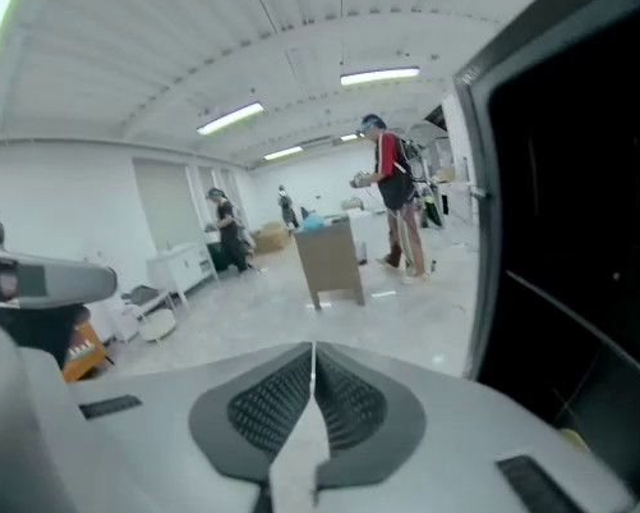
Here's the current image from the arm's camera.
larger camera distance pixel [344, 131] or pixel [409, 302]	Pixel [344, 131]
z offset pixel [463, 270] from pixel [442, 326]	0.6 m
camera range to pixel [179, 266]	2.5 m
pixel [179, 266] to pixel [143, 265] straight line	0.6 m
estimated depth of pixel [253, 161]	5.2 m
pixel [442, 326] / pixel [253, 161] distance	5.9 m
